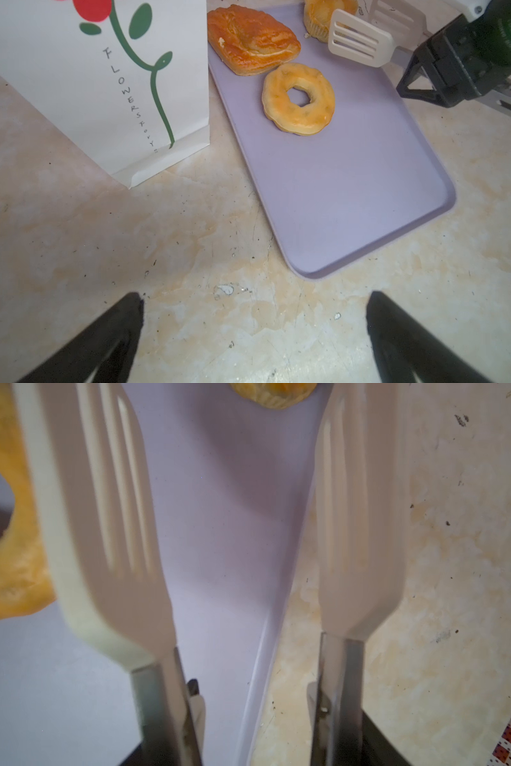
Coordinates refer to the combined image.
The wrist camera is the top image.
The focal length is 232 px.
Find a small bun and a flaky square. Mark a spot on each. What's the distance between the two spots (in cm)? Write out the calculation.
Small bun: pixel (326, 6), depth ≈ 35.3 cm
Flaky square: pixel (251, 40), depth ≈ 31.2 cm
Difference in the image plane ≈ 13.4 cm
Depth difference = 35.3 - 31.2 = 4.1 cm
Total distance = sqrt(difference in the image plane^2 + depth difference^2) = sqrt(13.4^2 + 4.1^2) = 14.0 cm
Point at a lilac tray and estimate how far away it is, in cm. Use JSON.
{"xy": [347, 191], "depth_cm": 30.4}
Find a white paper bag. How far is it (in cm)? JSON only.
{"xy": [80, 78], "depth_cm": 12.9}
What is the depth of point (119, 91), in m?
0.150
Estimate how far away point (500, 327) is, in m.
0.280
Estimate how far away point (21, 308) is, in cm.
21.3
